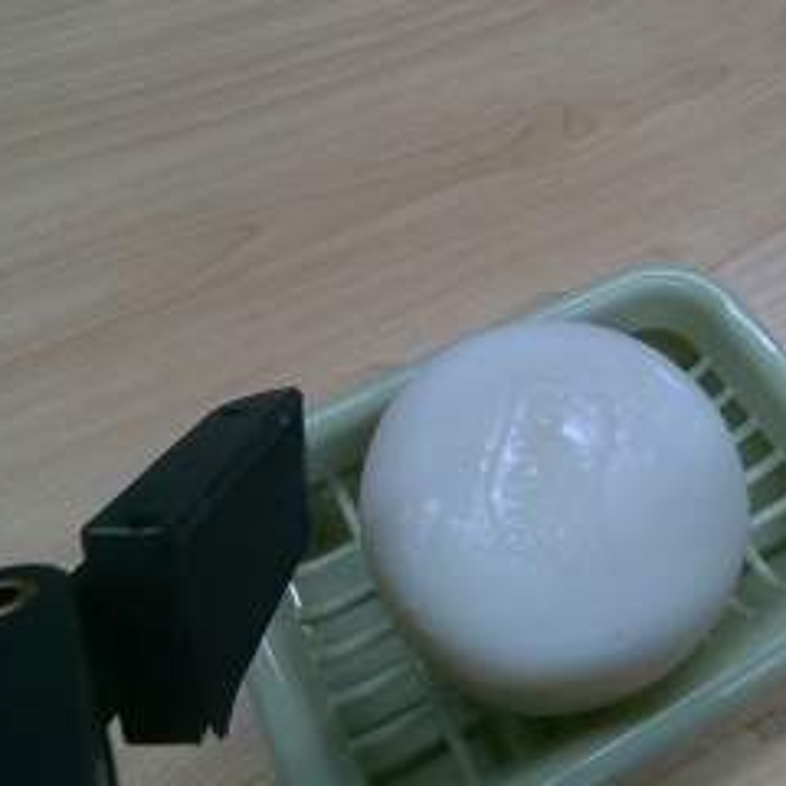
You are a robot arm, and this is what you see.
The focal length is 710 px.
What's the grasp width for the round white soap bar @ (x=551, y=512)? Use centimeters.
6.2
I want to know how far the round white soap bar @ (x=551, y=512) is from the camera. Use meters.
0.111
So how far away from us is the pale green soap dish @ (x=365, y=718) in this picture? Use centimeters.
12.9
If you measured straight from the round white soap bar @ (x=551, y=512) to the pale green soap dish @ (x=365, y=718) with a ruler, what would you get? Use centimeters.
5.5
